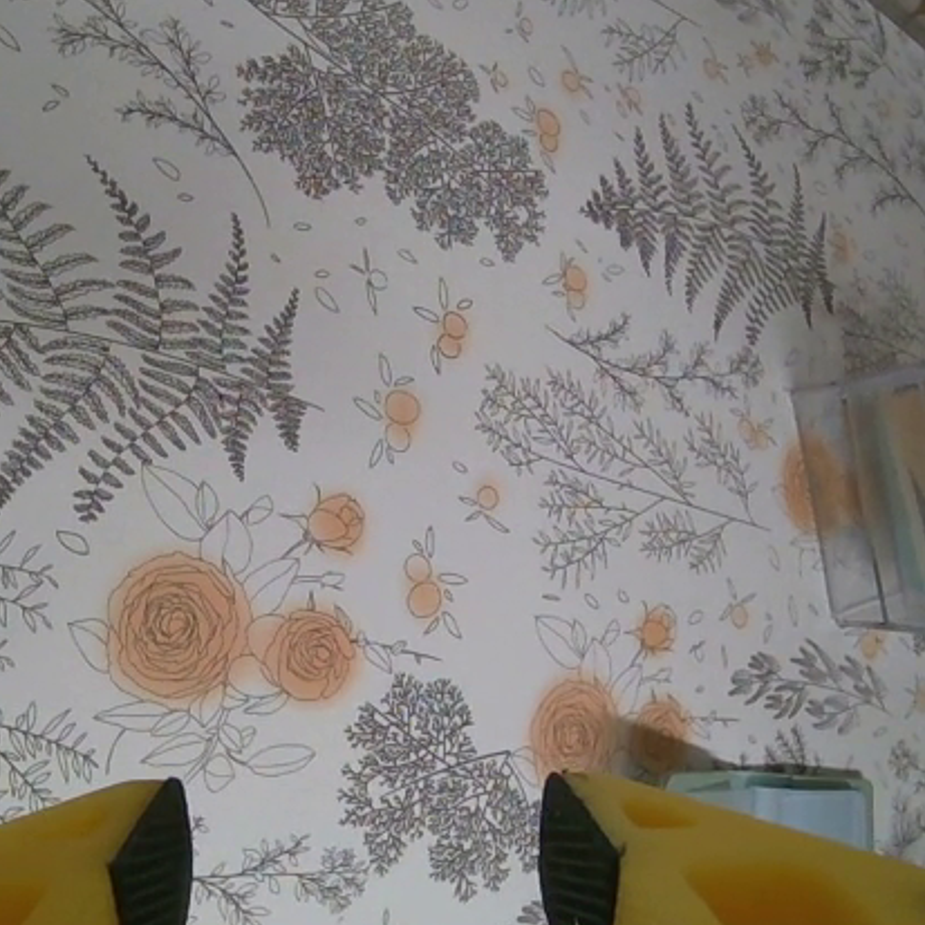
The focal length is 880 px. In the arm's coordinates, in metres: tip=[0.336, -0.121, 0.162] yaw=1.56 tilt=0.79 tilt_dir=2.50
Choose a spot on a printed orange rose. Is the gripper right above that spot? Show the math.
Printed orange rose: pixel (180, 617)
Going straight down, the gripper lands at: (65, 712)
Offset right in the image ~ 0.030 m
Offset up in the image ~ 0.023 m
Image right, in the arm's axes = (cos(yaw), sin(yaw)) = (cos(1.56), sin(1.56)) = (0.011, 1.000)
Image up, in the arm's axes = (-sin(yaw), cos(yaw)) = (-1.000, 0.011)
Move = offset right * image right + offset up * image up = 0.030 * (0.011, 1.000) + 0.023 * (-1.000, 0.011) = (-0.023, 0.030) m
Goal = tip + move = (0.336, -0.121) + (-0.023, 0.030) = (0.313, -0.091) m
Length of the move = sqrt((-0.023)**2 + 0.030**2) = 0.038 m
Lined up (within 0.02 m)? 0.038 >= 0.02, so no
